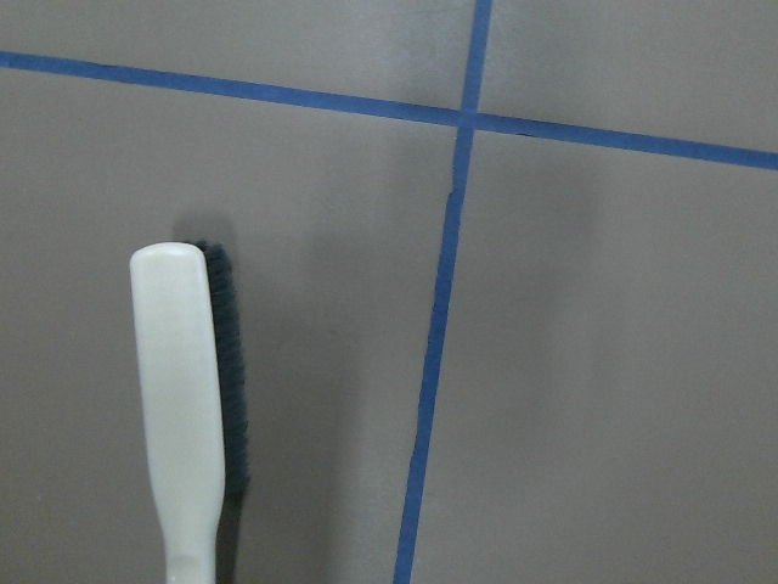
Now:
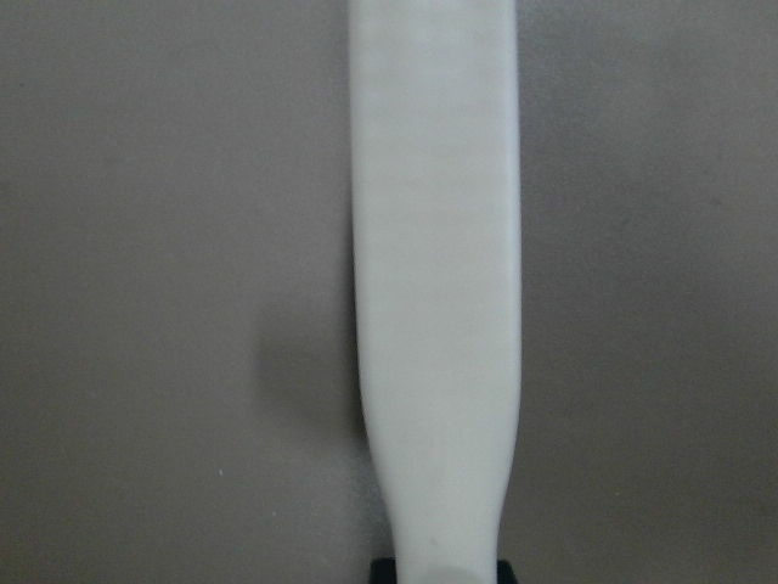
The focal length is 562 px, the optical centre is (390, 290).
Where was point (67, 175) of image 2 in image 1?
out of view
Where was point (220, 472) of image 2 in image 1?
[35, 498]
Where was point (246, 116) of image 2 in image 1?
[50, 276]
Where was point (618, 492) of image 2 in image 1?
[276, 507]
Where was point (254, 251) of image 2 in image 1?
[55, 360]
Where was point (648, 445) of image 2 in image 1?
[294, 478]
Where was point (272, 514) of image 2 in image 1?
[67, 524]
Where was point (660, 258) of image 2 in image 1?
[300, 364]
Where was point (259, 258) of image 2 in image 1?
[58, 365]
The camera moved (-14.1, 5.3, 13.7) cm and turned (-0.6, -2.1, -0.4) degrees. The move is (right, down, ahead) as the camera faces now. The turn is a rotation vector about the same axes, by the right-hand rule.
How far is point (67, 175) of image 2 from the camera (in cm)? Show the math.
Same point in image 1: out of view, so can't triangulate
Estimated depth ≈ 22.0 cm
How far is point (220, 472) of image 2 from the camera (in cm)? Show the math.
Same point in image 1: (35, 498)
Lens distortion: small
With the camera's turn undone = (35, 498) rotated by (0.6, 2.1, 0.4) degrees = (63, 485)
Shift in x = 63 − 220 = -157 px
Pixels from centre = 63 − 390 = -327 px
Depth = (focal length × move right − pixels from centre × move ahead) ÷ shift = (562 × (-14.1) − (-327) × 13.7) ÷ (-157) = (-7924.2 − (-4479.9)) ÷ (-157) = -3444.3 ÷ (-157) = 21.9 cm
